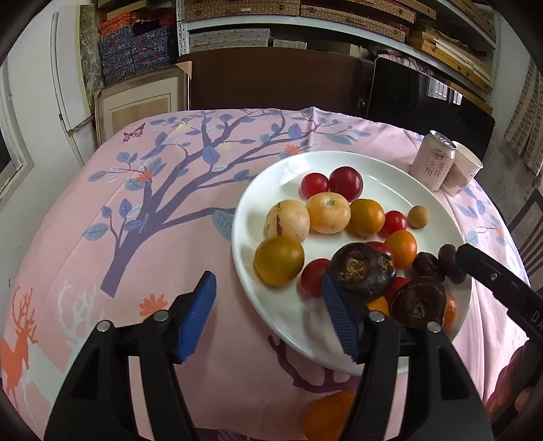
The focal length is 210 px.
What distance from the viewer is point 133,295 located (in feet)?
0.506

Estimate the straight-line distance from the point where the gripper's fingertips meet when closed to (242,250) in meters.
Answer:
0.035

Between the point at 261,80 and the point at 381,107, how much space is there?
1.918 ft

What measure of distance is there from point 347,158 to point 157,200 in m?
0.250

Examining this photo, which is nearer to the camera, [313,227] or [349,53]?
[313,227]

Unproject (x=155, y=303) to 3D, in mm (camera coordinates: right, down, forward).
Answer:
(-98, 69, 152)

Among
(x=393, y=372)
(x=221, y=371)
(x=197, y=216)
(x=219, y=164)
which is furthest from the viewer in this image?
(x=219, y=164)

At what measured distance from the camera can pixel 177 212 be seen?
0.721 ft

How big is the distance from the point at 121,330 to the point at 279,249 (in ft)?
0.372

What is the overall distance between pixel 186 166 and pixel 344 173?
8.29 inches

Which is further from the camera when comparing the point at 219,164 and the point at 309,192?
the point at 219,164

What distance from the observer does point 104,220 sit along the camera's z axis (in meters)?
0.208

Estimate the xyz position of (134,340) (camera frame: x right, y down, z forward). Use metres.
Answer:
(-0.055, 0.048, 0.063)

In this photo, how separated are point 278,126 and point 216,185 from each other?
188 millimetres

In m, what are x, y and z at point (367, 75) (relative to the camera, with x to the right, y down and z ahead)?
(0.475, -0.714, 0.733)

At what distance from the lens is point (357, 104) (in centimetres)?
85.3

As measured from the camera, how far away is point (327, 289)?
109 millimetres

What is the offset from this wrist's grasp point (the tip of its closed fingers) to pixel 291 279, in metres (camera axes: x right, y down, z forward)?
(0.017, 0.006, 0.019)

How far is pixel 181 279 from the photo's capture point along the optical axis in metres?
0.170

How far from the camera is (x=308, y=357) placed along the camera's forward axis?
10.4 cm

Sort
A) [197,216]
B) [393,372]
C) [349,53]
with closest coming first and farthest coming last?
[393,372], [197,216], [349,53]

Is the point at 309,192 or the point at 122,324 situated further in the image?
the point at 309,192

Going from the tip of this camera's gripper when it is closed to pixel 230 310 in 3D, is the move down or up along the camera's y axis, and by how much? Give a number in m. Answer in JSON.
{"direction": "down", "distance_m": 0.035}

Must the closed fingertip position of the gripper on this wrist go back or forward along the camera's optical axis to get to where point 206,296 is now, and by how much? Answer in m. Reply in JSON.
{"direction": "back", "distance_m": 0.027}

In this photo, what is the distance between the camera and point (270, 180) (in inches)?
8.61

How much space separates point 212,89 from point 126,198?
0.872m

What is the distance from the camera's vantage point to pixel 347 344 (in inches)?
2.79
